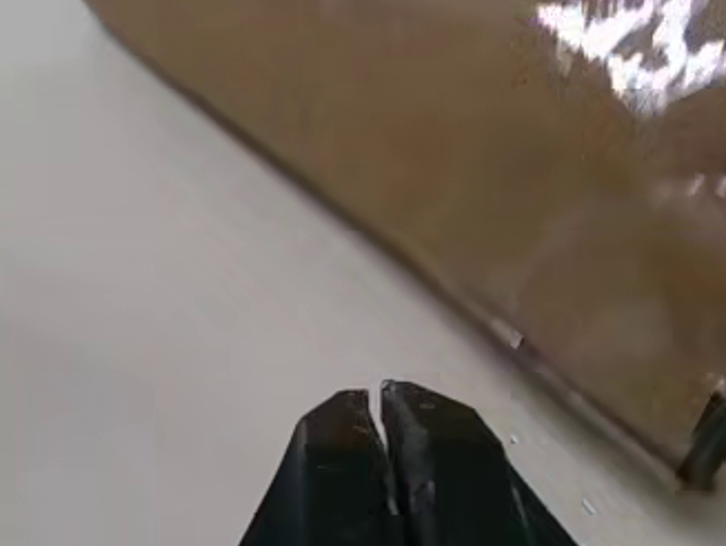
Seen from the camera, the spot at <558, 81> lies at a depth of 14 centimetres.
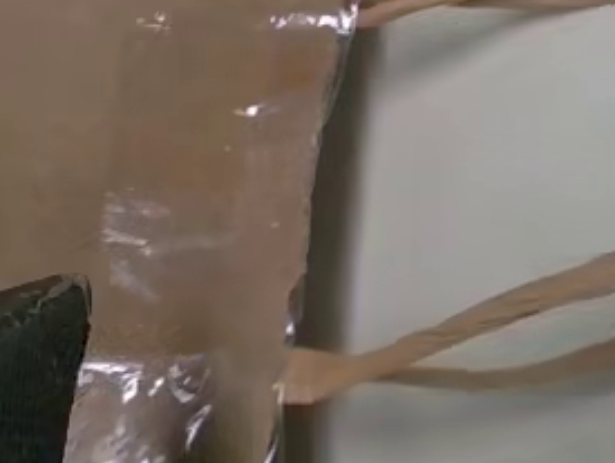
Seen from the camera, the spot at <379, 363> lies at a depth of 11 centimetres.
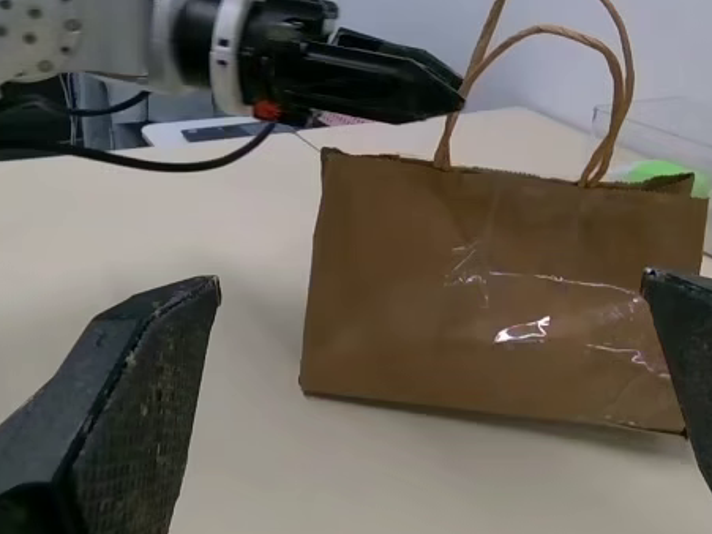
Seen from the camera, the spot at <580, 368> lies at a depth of 32 centimetres.
